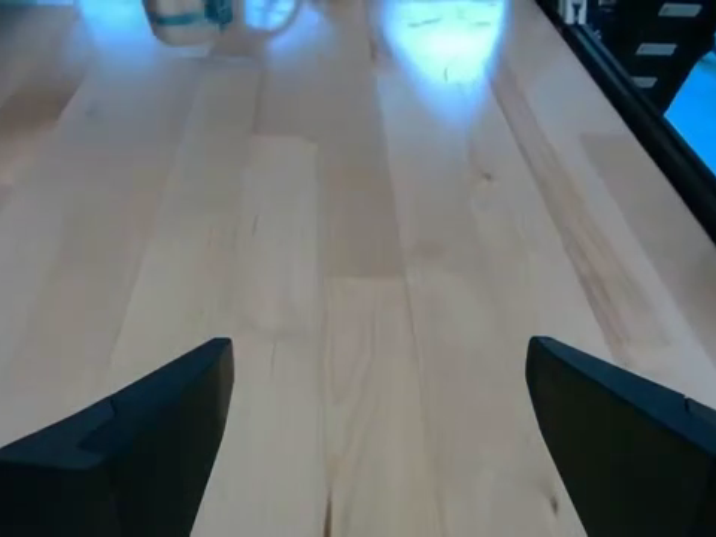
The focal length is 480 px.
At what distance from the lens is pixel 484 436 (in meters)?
0.20

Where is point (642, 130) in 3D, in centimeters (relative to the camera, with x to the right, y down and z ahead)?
(21.2, -10.3, 37.4)

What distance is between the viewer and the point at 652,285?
0.885ft

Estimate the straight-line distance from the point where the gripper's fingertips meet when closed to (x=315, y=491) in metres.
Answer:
0.10

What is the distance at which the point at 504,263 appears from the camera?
27.2cm

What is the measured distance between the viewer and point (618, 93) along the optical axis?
0.41 meters

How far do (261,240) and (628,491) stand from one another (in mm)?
222

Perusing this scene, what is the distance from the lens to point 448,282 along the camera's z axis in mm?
259

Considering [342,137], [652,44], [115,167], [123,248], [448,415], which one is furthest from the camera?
[652,44]

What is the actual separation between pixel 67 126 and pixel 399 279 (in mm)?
260

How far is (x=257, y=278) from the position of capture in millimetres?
251

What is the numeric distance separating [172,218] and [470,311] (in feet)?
0.57

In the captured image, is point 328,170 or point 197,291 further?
point 328,170

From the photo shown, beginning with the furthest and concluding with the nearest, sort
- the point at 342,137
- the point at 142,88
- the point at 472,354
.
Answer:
the point at 142,88
the point at 342,137
the point at 472,354

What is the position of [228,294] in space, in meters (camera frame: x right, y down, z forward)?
(-0.066, 0.013, 0.243)

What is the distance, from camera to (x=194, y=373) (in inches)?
3.26

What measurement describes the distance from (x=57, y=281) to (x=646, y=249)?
326 millimetres

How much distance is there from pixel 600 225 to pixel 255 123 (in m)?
0.24

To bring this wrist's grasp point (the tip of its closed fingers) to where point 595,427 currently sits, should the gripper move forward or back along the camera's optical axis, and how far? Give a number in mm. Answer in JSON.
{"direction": "back", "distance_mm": 27}

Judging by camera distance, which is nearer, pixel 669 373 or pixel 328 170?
pixel 669 373

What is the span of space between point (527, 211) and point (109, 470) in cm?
28.6

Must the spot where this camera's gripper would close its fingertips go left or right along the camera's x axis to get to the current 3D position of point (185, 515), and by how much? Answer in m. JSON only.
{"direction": "left", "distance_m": 0.033}

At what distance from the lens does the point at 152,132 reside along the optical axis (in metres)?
0.33

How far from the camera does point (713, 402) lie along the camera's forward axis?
0.740ft

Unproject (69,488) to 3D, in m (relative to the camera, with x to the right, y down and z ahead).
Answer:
(-0.031, 0.024, 0.049)

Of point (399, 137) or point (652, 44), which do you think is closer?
point (399, 137)

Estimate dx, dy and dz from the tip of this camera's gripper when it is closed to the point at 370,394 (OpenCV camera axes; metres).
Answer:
(0.002, 0.035, 0.103)
